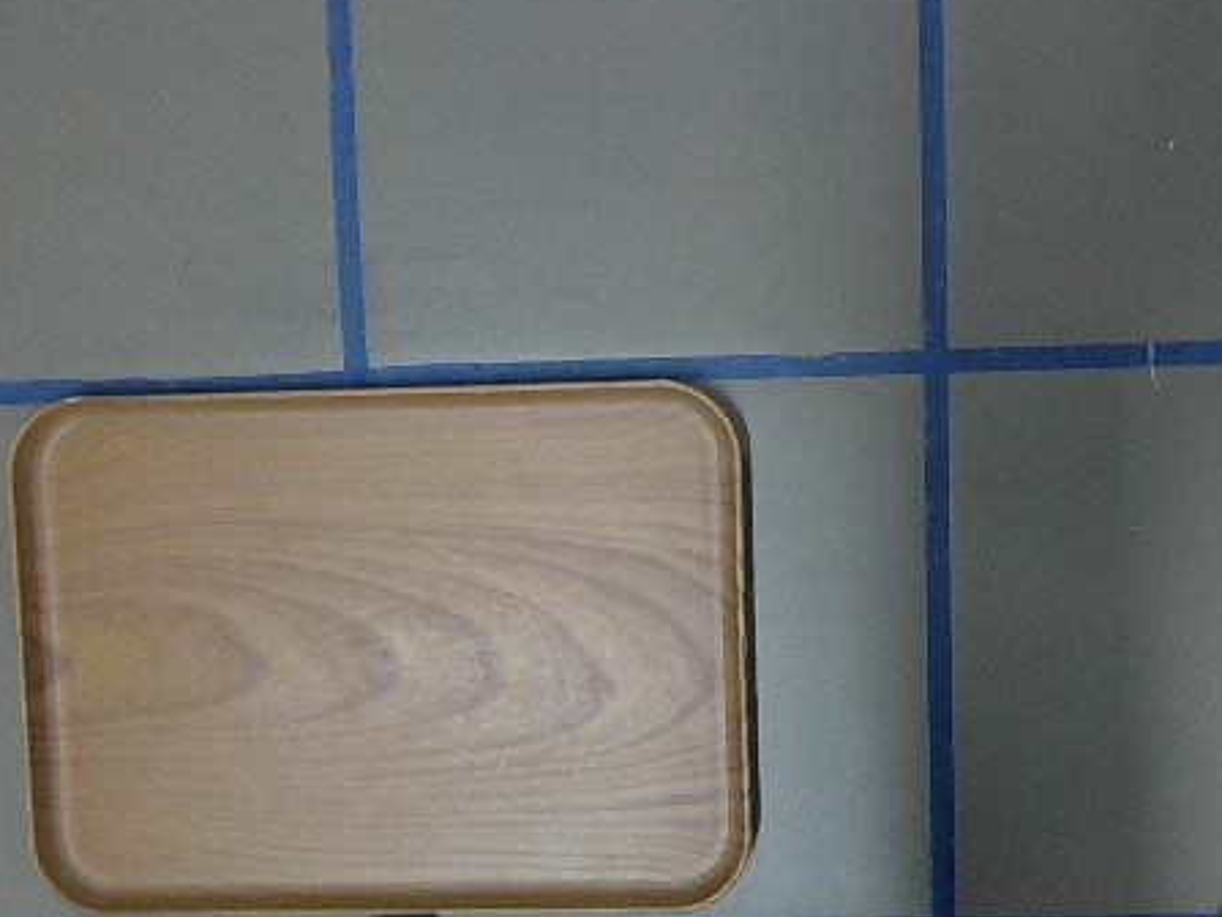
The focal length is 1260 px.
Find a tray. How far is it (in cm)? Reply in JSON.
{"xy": [391, 650], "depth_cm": 53.7}
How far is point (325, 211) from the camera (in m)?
0.53
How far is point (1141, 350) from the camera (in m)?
0.52
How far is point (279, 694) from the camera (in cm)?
54.1
